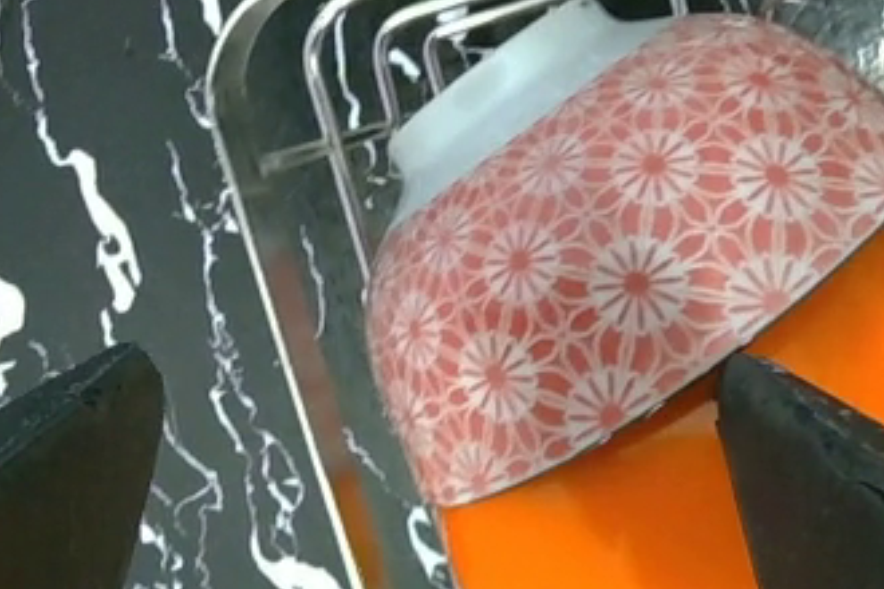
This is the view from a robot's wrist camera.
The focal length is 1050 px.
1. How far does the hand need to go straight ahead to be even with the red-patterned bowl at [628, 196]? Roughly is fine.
Around 0.02 meters forward.
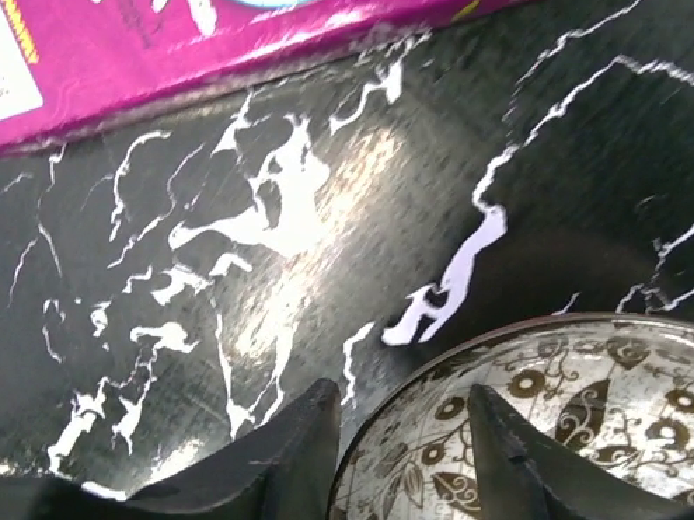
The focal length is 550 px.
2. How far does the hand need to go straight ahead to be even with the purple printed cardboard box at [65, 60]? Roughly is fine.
Around 0.05 meters forward.
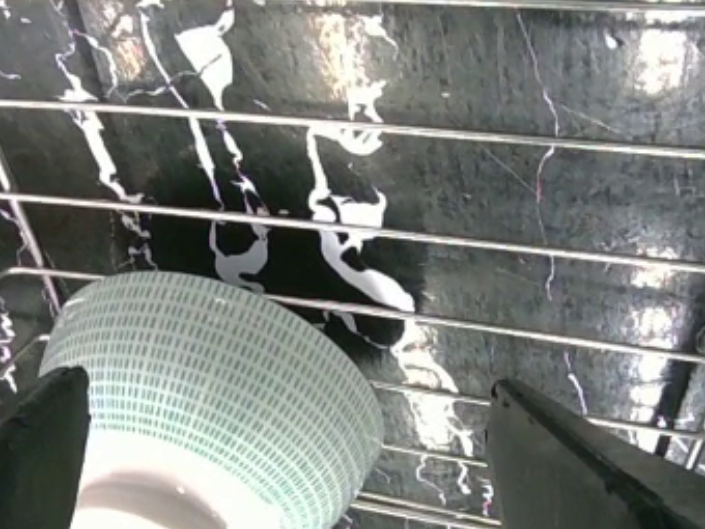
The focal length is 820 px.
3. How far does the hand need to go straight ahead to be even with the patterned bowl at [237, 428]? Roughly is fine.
Around 0.03 meters forward.
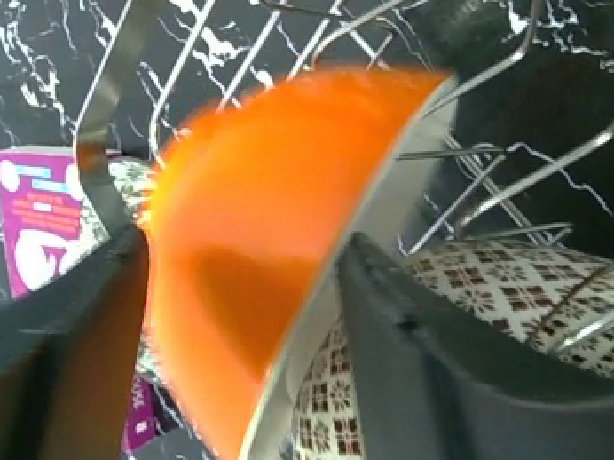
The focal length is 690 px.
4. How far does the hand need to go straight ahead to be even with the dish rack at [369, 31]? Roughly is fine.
Around 0.15 meters forward.
